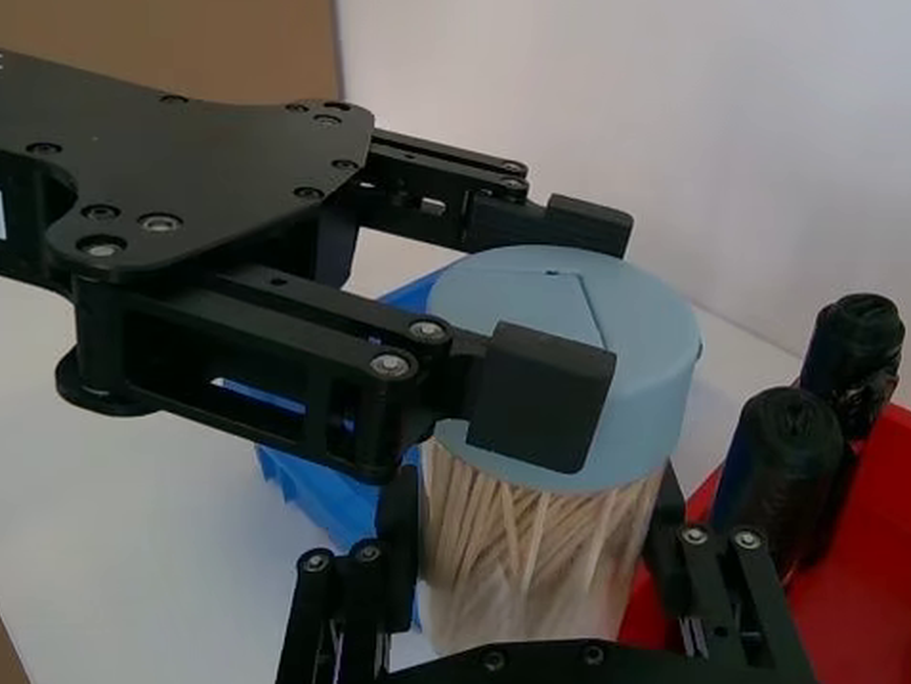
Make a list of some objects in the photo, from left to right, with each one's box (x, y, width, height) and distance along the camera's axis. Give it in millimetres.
1. blue plastic basket: [223, 271, 216, 279], 358 mm
2. black plastic bag roll: [710, 388, 134, 193], 267 mm
3. black plastic bag roll: [798, 292, 107, 272], 340 mm

